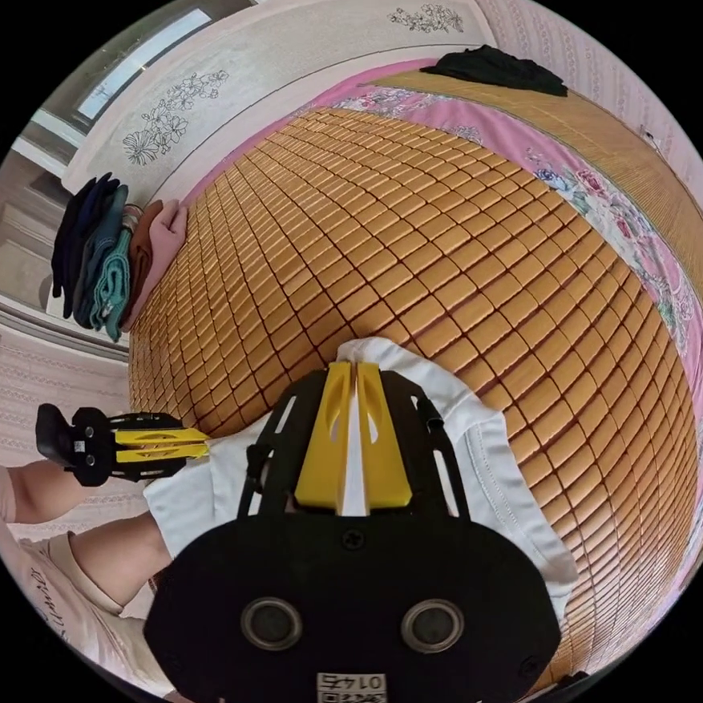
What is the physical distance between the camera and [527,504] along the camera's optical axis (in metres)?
0.14

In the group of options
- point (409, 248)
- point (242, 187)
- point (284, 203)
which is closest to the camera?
point (409, 248)

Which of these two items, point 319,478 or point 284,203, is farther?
point 284,203

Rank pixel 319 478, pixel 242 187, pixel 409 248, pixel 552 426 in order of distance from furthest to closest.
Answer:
pixel 242 187 > pixel 409 248 > pixel 552 426 > pixel 319 478

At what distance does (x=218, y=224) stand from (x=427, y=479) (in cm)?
61.7

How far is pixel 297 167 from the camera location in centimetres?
38.7

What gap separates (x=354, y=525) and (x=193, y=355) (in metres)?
0.41

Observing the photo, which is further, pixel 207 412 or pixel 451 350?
pixel 207 412

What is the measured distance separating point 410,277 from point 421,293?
2.4cm

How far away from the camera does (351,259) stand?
27.4 centimetres

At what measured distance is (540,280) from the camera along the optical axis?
0.19 meters

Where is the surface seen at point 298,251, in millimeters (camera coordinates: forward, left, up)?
(310, 78, 147)

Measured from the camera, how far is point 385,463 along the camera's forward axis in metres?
0.07

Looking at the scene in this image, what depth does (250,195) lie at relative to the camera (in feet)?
1.38

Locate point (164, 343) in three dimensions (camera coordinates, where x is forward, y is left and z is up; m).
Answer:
(0.404, 0.417, 0.023)

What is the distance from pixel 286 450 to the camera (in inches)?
2.75

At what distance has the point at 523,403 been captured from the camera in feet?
0.56

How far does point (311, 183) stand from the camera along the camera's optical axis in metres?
0.35

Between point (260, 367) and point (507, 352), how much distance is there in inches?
11.32

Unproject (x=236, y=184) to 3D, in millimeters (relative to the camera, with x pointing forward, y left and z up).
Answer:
(476, 313, 458)

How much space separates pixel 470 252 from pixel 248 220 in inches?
16.29

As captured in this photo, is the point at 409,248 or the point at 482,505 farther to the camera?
the point at 409,248

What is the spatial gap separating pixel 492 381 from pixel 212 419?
370 millimetres
